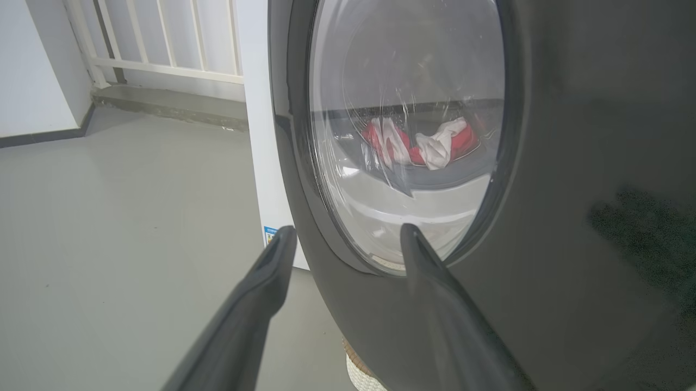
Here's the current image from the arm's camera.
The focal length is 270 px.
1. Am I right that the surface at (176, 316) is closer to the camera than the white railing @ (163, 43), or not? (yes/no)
yes
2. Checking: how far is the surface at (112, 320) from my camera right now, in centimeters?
53.6 centimeters
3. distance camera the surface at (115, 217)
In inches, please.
31.5 inches
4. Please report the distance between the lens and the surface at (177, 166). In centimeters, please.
105.7 centimeters
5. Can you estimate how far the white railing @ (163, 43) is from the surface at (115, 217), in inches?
33.3 inches
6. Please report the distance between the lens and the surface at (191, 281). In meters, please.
0.633 meters
